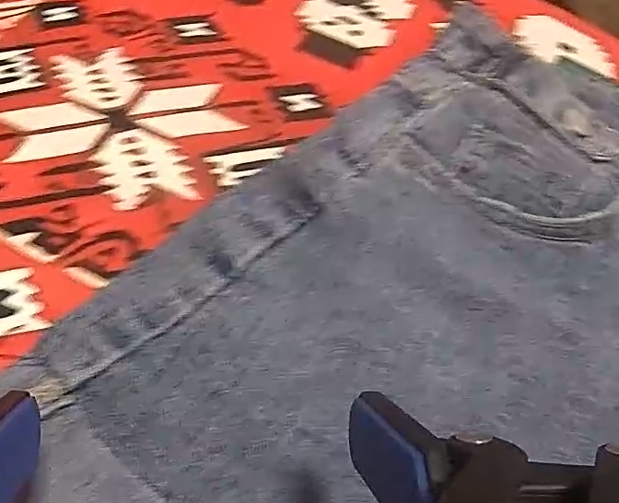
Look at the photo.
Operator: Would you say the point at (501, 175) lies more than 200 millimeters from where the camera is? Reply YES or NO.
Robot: YES.
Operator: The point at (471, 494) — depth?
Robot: 92 millimeters.
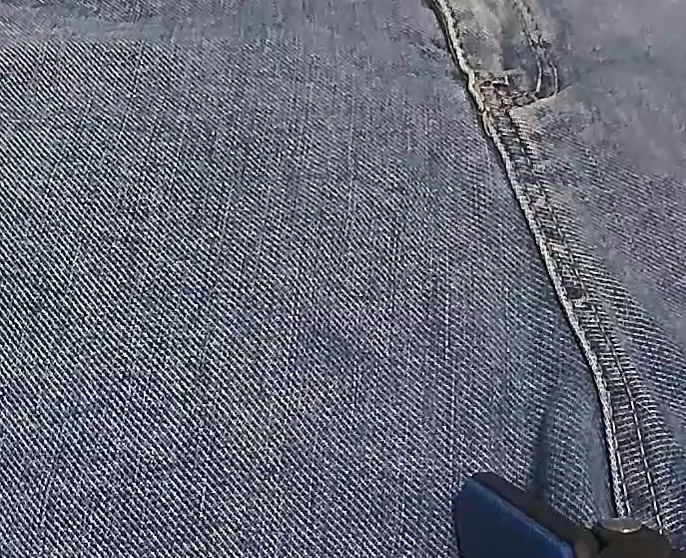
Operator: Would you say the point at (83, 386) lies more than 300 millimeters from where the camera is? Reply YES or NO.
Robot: NO.
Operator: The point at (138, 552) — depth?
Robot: 136 millimeters.
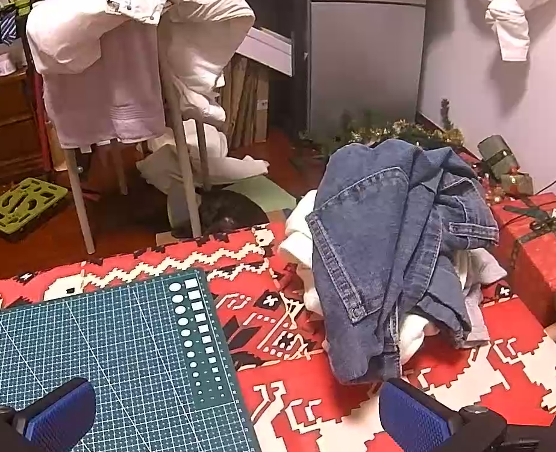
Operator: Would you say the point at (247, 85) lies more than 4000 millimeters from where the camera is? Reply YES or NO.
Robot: NO.
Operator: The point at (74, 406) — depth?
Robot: 109 millimeters.
